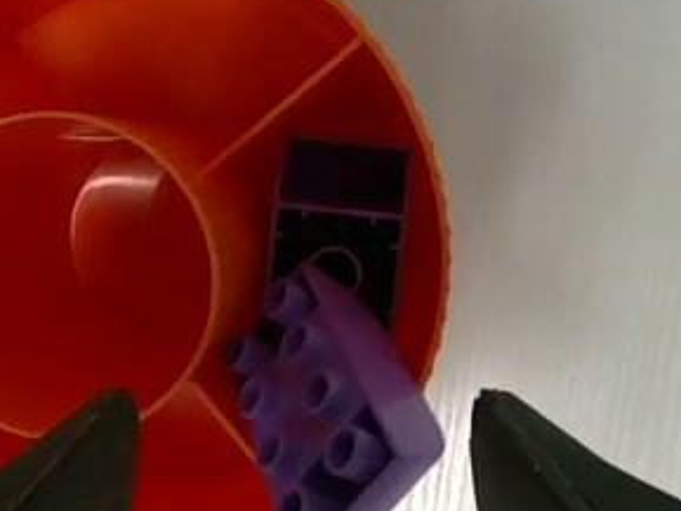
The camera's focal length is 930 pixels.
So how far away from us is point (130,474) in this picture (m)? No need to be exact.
0.14 m or so.

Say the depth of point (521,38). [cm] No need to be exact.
Maybe 27 cm.

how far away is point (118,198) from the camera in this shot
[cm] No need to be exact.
Its depth is about 26 cm.

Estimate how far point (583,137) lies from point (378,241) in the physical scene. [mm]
Straight line: 94 mm.

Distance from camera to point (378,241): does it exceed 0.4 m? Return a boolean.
false

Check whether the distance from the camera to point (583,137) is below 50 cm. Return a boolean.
true

